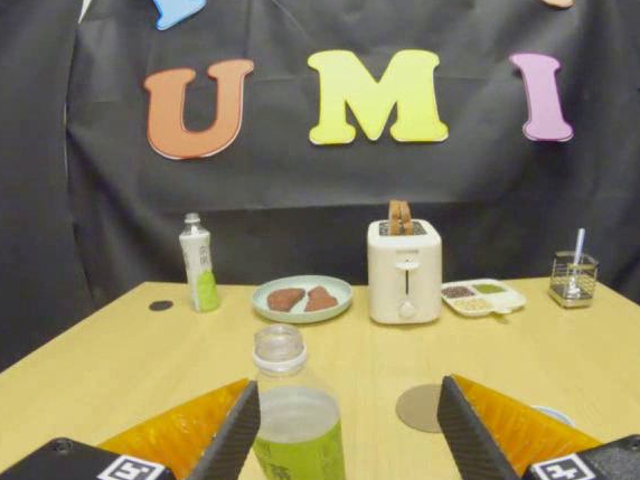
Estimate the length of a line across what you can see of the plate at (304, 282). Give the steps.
True size ≈ 19.7 cm
Edge pixels: (252, 299), (351, 299)
Apparent size = 351 − 252 = 99 px
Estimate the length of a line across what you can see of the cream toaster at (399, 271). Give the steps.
True size ≈ 11.7 cm
Edge pixels: (368, 272), (441, 271)
Apparent size = √((441 − 368)² + (272 − 271)²) = 73 px
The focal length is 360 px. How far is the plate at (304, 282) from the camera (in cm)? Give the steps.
Depth = focal length × true size / apparent size = 360 × 19.7 / 99 = 71.6 cm
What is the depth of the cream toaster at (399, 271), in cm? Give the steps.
Depth = focal length × true size / apparent size = 360 × 11.7 / 73 = 57.7 cm
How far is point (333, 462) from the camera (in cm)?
18.2
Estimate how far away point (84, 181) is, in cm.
77.1
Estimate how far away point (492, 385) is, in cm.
38.1
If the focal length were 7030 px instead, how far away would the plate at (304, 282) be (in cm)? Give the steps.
Depth = focal length × true size / apparent size = 7030 × 19.7 / 99 = 1398.9 cm
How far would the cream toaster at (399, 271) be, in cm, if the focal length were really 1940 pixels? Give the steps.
Depth = focal length × true size / apparent size = 1940 × 11.7 / 73 = 310.9 cm
